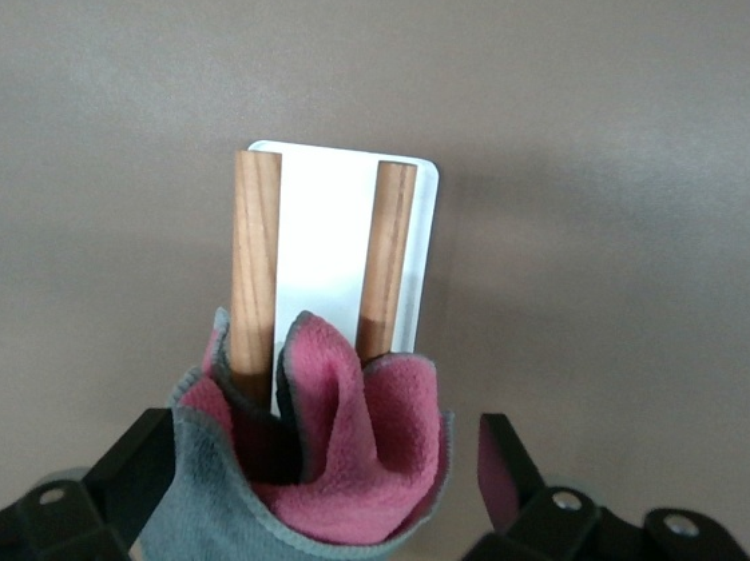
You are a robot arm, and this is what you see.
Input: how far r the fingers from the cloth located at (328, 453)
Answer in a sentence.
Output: The gap from the gripper tips to the cloth located at (328, 453) is around 0.011 m.
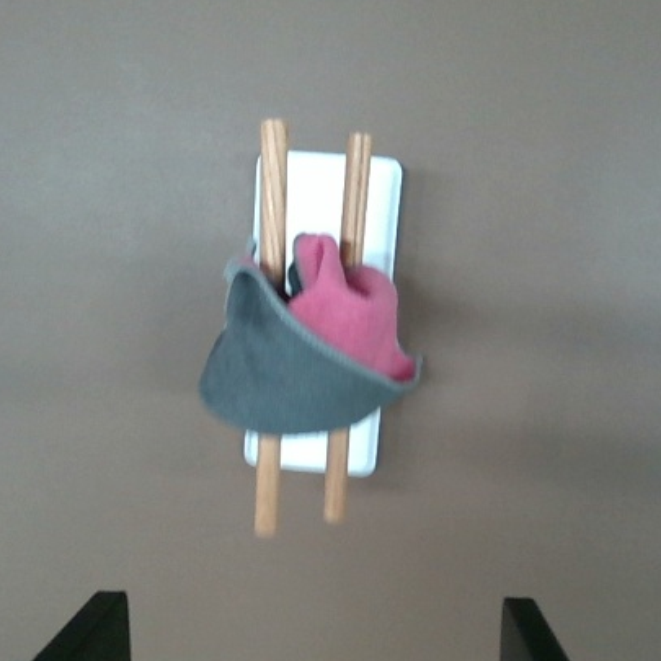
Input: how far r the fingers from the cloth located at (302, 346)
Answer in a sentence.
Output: The gap from the gripper tips to the cloth located at (302, 346) is around 0.190 m.
